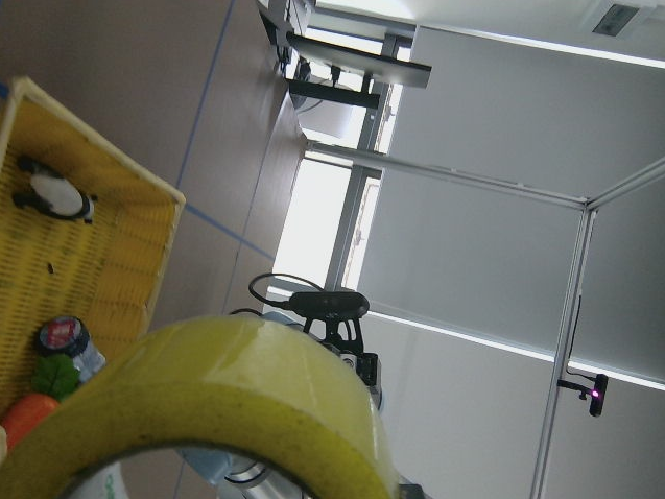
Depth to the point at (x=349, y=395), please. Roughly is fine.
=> 5 inches
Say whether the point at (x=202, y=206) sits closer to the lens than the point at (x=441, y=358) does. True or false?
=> True
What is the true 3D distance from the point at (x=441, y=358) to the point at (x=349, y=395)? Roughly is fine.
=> 67 inches
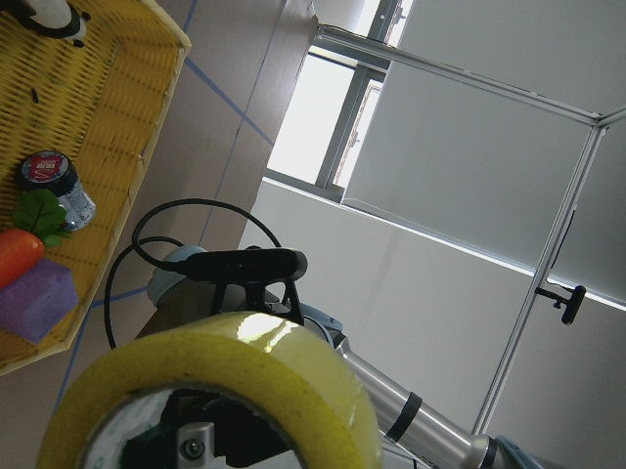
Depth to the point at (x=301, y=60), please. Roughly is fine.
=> 55 inches
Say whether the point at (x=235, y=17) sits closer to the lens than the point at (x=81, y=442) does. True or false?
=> False
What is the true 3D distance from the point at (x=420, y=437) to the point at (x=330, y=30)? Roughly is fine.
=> 47 inches
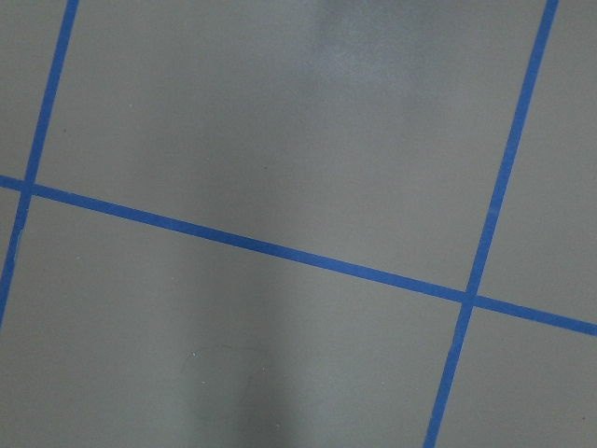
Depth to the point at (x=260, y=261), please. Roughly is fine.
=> 15 inches
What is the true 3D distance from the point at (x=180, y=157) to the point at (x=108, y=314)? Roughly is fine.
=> 6 inches
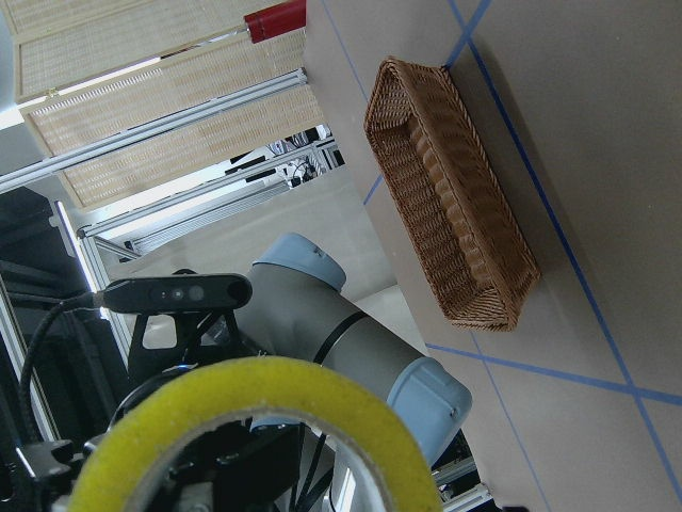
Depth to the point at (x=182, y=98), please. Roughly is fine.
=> 66 inches
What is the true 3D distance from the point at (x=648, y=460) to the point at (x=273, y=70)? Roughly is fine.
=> 62 inches
